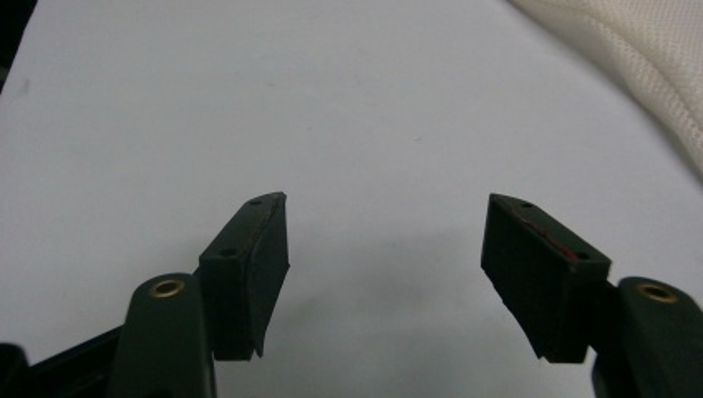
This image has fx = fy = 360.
true distance point (x=85, y=22) to point (x=191, y=165):
131 millimeters
true distance point (x=498, y=231) to point (x=304, y=324):
65 millimeters
true distance point (x=655, y=223) to point (x=682, y=65):
134 millimeters
point (x=655, y=223) vs point (x=304, y=324) farther:
point (x=655, y=223)
estimated depth of point (x=191, y=165):
148 millimeters
point (x=103, y=189) range from camera:
135 millimeters
